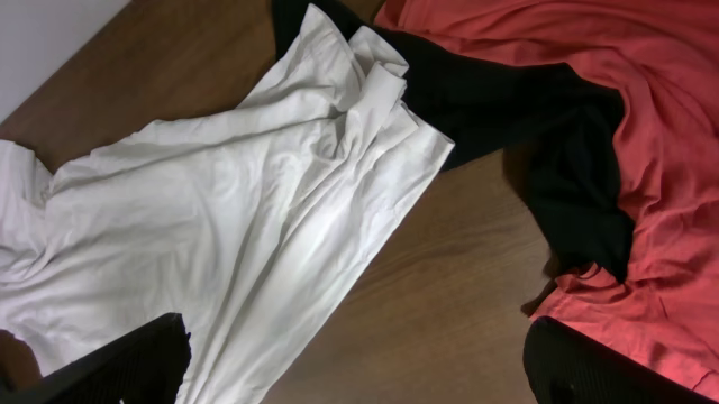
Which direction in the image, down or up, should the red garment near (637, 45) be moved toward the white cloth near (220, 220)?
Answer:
down
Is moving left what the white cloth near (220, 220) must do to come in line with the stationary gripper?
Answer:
No
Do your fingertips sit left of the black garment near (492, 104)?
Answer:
Yes
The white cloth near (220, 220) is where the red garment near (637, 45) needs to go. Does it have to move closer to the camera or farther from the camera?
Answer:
farther
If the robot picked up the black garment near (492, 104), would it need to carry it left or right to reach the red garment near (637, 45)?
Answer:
right
